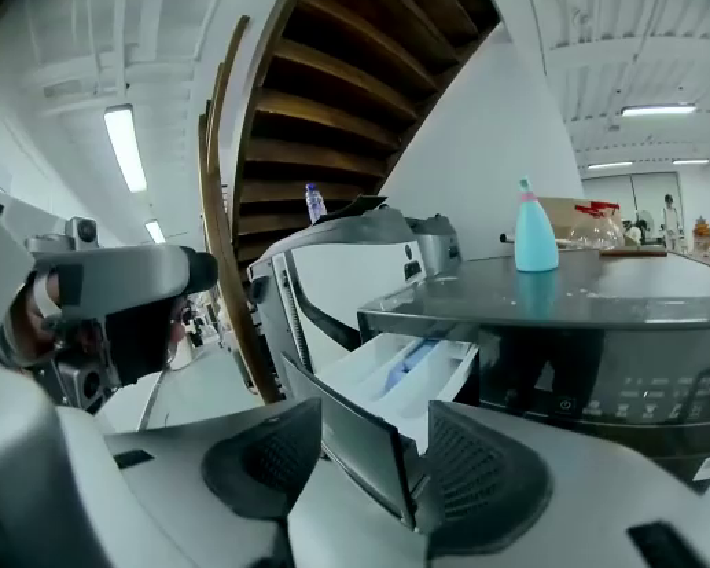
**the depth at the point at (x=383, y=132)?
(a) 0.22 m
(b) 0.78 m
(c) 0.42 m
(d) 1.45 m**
d

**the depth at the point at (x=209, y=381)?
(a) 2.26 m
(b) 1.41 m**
a

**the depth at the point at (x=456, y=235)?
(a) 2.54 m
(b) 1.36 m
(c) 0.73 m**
b

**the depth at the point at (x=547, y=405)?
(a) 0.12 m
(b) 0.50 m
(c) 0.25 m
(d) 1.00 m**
a

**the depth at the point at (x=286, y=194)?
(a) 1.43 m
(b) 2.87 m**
a

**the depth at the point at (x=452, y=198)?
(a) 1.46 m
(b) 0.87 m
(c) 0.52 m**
a

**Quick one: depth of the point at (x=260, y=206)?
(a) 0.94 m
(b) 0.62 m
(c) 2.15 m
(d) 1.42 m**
d

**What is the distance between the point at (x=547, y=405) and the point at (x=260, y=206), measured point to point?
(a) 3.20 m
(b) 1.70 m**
b

